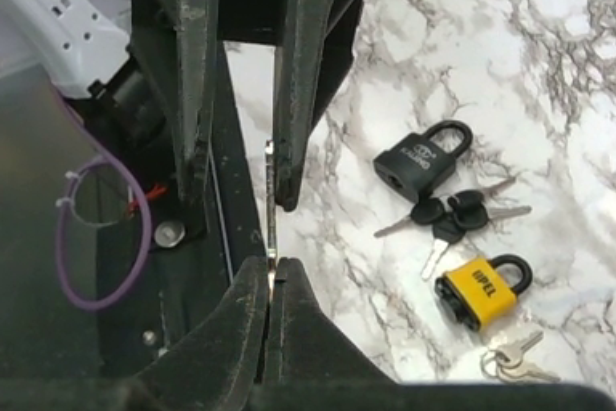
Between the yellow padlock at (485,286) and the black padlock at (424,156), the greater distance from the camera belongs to the black padlock.
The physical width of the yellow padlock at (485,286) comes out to 0.044 meters.
